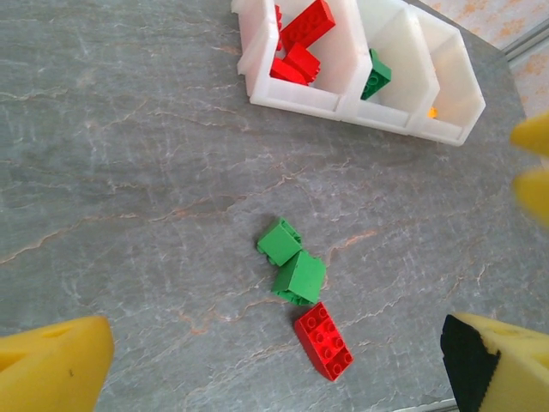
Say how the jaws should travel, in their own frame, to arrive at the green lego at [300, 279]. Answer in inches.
Go 0.9 inches right, 4.7 inches down and 6.9 inches forward.
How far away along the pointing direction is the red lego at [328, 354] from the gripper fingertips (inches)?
5.8 inches or so.
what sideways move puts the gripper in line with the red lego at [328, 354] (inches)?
Looks like 2.0 inches right.
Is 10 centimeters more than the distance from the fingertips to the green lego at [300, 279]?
no
